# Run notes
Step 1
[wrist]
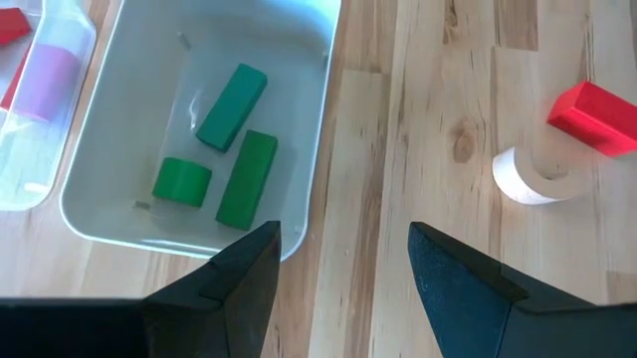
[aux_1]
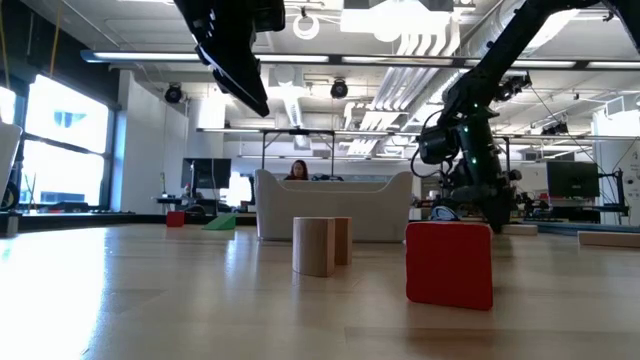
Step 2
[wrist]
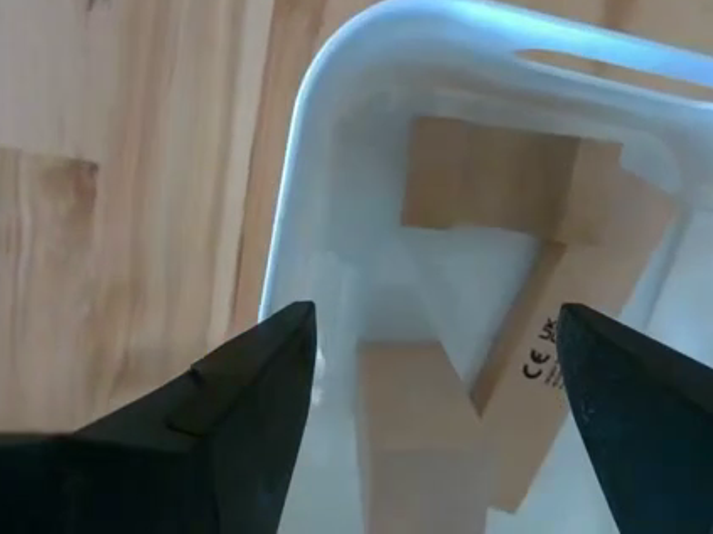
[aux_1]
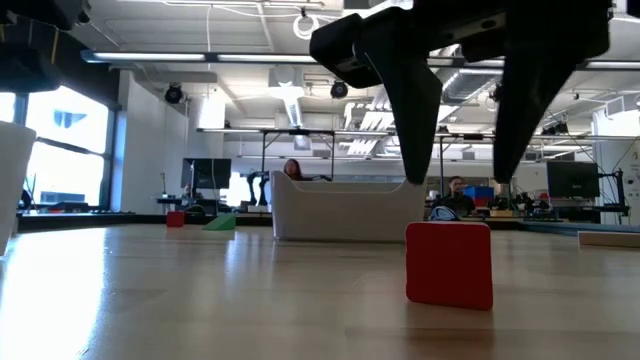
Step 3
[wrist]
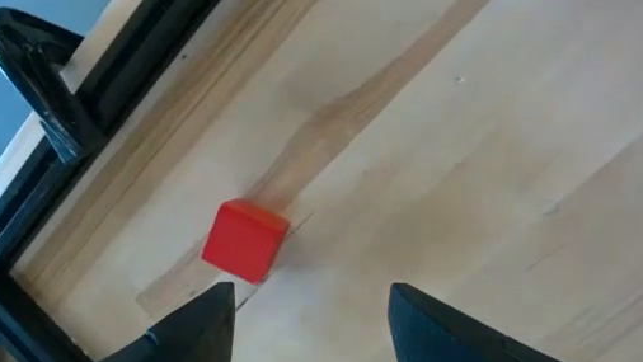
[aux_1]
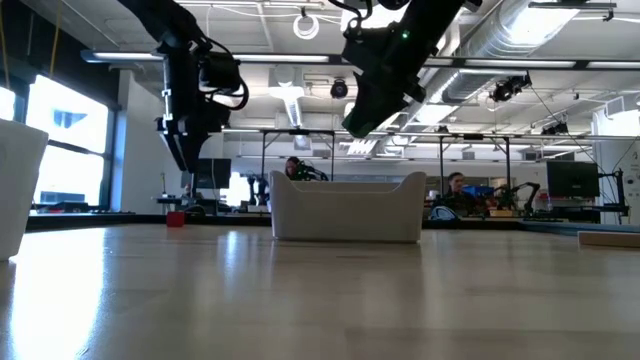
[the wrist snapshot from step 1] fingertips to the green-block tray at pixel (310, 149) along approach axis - 16.5 centimetres
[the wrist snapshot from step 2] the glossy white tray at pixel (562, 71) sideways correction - right by 4.1 centimetres
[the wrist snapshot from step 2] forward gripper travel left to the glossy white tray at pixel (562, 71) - 8.2 centimetres
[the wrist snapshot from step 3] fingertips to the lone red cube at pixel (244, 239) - 8.5 centimetres
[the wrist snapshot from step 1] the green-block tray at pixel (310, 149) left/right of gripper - left
